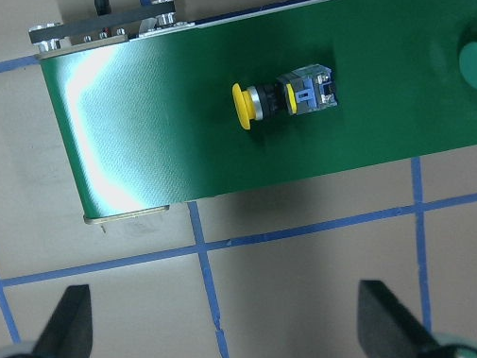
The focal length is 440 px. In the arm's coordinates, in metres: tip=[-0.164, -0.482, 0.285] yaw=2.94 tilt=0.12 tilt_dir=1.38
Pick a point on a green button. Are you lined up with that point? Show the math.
Green button: pixel (470, 57)
Where the gripper would land: (201, 139)
Gap right in the image ≈ 0.219 m
Gap up in the image ≈ 0.066 m
Image right, in the arm's axes = (cos(yaw), sin(yaw)) = (cos(2.94), sin(2.94)) = (-0.980, 0.200)
Image up, in the arm's axes = (-sin(yaw), cos(yaw)) = (-0.200, -0.980)
Move = gap right × image right + gap up × image up = 0.219 × (-0.980, 0.200) + 0.066 × (-0.200, -0.980) = (-0.228, -0.021) m
New position = tip + move = (-0.164, -0.482) + (-0.228, -0.021) = (-0.392, -0.503) m
Distance to move = √((-0.228)² + (-0.021)²) = 0.229 m
Lined up (within 0.02 m)? 0.229 ≥ 0.02, so no
